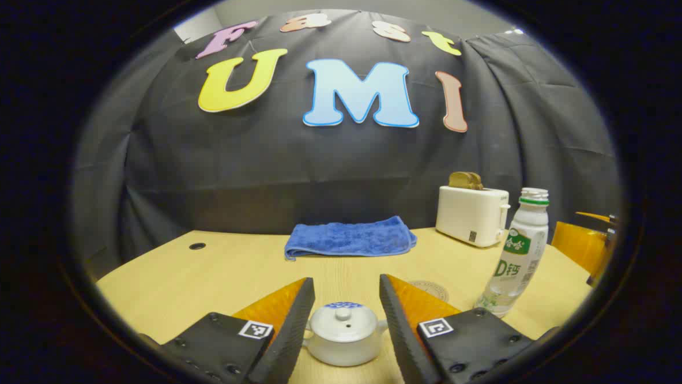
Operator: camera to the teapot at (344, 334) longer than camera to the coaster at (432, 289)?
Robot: Nope.
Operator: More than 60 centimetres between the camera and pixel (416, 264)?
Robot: Nope.
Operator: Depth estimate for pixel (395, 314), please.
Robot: 7.9 centimetres from the camera.
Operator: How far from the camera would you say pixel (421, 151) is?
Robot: Roughly 57.8 centimetres.
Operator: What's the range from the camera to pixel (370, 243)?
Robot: Maybe 45.4 centimetres.
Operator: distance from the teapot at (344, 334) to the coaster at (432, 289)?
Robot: 22.9 centimetres or so.
